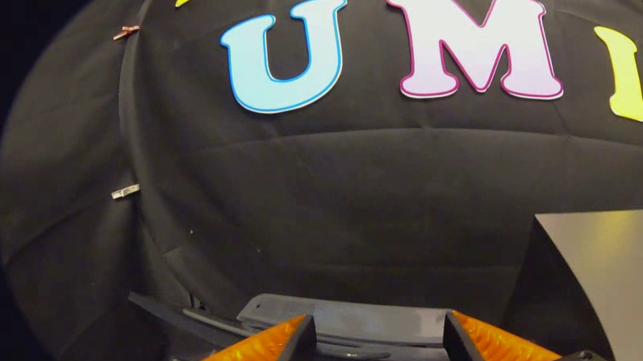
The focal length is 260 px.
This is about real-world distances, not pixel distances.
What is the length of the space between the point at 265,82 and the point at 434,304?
22.62 inches

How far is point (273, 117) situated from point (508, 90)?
379 millimetres

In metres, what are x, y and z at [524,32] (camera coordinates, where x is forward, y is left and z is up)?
(0.263, -0.293, 0.294)

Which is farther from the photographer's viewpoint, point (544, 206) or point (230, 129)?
point (230, 129)

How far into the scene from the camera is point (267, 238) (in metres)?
0.51

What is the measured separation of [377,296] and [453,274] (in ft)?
0.52

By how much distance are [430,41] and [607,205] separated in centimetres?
47.1

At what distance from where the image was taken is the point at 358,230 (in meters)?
0.44

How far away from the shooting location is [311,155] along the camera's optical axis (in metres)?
0.43

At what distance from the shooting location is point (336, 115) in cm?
40.4

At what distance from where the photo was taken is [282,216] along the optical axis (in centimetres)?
48.2

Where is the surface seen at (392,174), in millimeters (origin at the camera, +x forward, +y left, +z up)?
(399, -109, 12)

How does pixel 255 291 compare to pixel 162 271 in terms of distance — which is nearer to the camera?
pixel 255 291

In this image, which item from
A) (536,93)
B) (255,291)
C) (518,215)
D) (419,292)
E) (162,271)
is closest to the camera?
(536,93)

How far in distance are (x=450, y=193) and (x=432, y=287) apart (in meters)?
0.21

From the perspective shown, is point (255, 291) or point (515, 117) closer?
point (515, 117)

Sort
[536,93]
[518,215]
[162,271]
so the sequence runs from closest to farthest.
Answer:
1. [536,93]
2. [518,215]
3. [162,271]

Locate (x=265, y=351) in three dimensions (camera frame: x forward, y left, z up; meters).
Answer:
(0.094, 0.031, -0.086)

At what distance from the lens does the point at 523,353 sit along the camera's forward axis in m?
0.06

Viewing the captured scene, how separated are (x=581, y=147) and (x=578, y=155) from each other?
0.02m

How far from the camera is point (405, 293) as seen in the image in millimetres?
447

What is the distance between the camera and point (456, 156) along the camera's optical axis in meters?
0.36

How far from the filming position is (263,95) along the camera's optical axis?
431 mm
